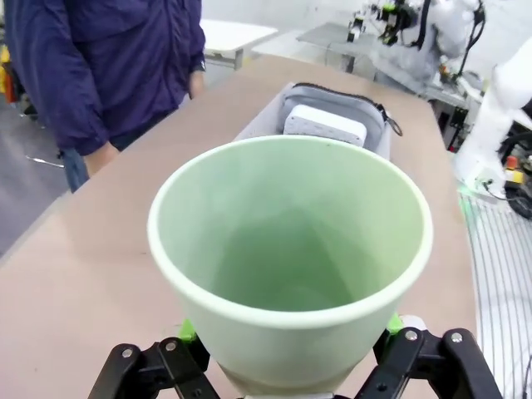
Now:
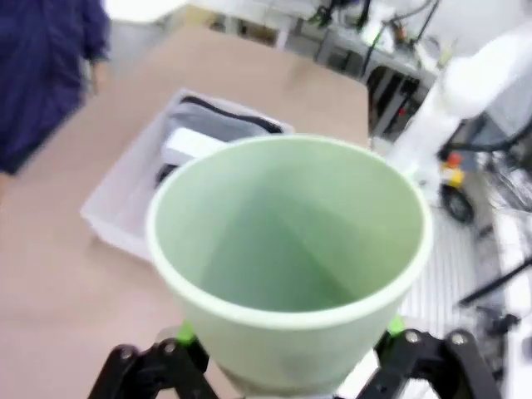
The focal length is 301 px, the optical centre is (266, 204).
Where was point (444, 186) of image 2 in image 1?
[506, 187]
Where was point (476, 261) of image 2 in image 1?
out of view
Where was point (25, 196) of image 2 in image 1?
[142, 157]
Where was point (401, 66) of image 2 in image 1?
[449, 98]
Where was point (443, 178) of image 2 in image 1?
[505, 180]
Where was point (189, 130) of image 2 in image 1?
[307, 106]
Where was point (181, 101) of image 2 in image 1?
[294, 87]
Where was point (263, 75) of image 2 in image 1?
[343, 90]
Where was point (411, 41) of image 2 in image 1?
[454, 75]
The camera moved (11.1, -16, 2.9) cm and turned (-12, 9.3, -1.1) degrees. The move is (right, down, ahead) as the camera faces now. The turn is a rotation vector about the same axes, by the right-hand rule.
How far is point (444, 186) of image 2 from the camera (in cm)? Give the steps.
Same point in image 1: (506, 187)
Lens distortion: too large to triangulate
Estimated depth ≈ 88.0 cm
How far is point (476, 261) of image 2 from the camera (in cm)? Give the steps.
Same point in image 1: out of view, so can't triangulate
Estimated depth ≈ 75.7 cm
